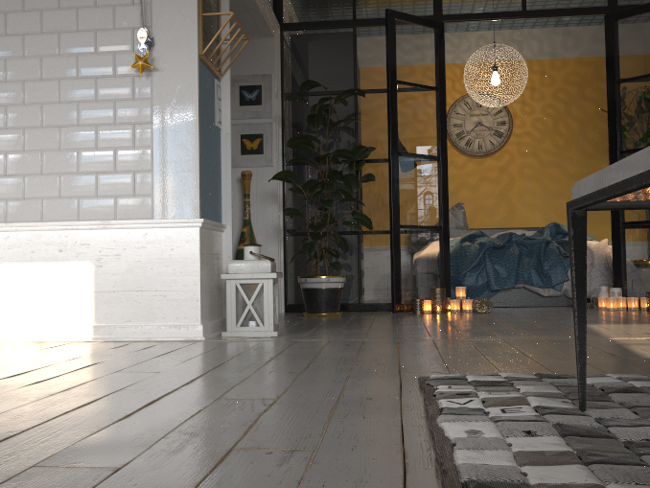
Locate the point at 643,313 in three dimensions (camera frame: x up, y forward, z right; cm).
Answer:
(-48, 607, 224)

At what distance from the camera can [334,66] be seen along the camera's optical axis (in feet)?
22.8

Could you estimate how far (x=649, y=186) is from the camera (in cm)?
132

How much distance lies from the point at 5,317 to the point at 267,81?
3302 millimetres

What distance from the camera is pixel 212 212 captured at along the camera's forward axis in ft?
14.6

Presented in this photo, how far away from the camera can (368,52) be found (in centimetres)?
692

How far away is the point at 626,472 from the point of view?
128 centimetres

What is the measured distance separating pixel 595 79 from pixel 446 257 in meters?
3.79

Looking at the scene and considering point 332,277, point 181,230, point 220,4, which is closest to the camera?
point 181,230

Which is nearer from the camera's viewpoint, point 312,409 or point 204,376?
point 312,409

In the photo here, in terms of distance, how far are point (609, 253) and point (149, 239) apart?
4.44 meters

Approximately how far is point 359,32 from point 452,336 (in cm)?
357

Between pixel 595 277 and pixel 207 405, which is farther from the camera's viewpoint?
pixel 595 277

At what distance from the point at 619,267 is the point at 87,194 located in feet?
14.1

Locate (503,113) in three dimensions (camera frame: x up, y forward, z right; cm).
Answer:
(144, 941, 196)

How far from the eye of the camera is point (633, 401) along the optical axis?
6.44 ft

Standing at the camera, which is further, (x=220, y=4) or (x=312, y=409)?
(x=220, y=4)

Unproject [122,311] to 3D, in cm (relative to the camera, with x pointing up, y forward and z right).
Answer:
(-33, 417, -101)

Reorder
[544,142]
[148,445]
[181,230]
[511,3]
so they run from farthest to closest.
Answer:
[544,142] > [511,3] > [181,230] > [148,445]

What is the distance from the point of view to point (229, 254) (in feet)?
15.4

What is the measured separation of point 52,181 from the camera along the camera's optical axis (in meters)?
4.19

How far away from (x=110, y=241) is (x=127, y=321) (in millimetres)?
409

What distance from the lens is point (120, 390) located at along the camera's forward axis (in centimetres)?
237
